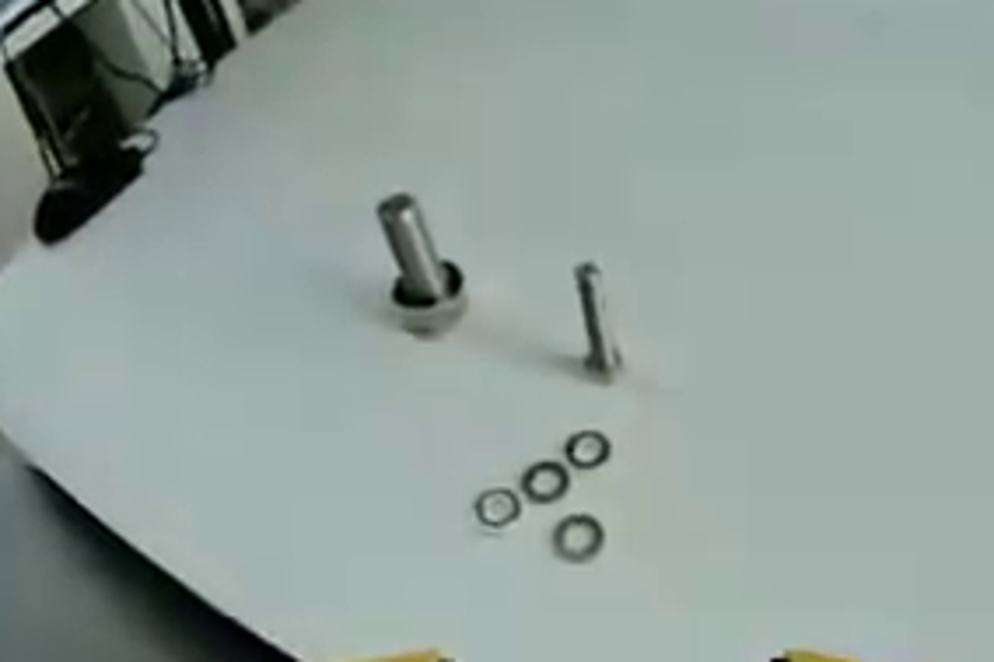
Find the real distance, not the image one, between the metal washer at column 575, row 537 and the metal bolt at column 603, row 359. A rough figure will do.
Approx. 3 in
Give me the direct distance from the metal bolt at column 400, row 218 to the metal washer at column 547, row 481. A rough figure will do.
Approx. 5 in
